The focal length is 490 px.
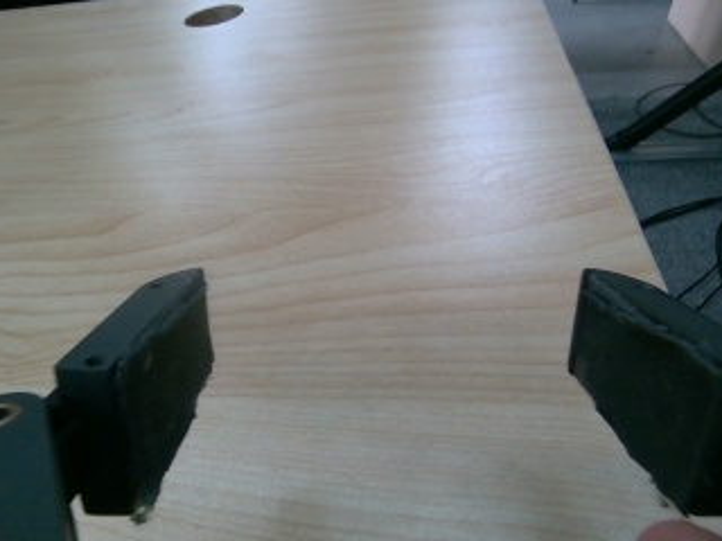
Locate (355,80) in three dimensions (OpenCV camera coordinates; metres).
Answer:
(-0.003, -0.109, 0.280)

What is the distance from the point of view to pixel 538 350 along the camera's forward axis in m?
0.14

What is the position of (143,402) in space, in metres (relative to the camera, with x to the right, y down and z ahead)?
(-0.031, 0.019, 0.069)

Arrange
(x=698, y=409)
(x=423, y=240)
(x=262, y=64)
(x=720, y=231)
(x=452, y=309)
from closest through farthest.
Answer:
(x=698, y=409)
(x=452, y=309)
(x=423, y=240)
(x=262, y=64)
(x=720, y=231)

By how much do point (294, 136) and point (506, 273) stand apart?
0.13 meters

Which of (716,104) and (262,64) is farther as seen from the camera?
(716,104)

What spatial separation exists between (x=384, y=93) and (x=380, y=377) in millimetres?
175

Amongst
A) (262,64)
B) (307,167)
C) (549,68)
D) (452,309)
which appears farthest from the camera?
(262,64)

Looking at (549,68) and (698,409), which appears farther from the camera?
(549,68)

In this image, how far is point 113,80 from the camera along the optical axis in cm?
32.5

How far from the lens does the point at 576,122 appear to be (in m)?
0.23

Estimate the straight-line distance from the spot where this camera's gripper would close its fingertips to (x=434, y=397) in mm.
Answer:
40

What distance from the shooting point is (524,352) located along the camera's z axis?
14.4cm

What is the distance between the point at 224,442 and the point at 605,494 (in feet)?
0.32

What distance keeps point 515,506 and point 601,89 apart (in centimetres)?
195.1

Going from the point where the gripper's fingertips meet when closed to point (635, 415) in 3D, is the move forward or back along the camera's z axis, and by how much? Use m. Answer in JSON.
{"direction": "back", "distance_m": 0.034}

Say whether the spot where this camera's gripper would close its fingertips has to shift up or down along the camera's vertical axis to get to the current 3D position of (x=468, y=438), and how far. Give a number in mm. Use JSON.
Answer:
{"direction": "down", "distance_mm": 37}

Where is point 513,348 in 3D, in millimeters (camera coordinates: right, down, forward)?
(45, 23, 145)

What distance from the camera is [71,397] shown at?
0.06 m

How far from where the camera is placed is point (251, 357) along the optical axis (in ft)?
0.50

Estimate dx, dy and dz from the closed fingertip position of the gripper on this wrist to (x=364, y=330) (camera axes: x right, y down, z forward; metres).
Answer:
(-0.006, 0.012, 0.043)

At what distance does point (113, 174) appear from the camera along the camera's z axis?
0.24 metres

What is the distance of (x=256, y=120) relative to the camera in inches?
10.25

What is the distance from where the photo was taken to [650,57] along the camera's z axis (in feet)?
6.10

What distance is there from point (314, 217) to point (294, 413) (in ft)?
0.28

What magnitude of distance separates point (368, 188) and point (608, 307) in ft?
0.45

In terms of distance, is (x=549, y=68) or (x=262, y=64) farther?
(x=262, y=64)
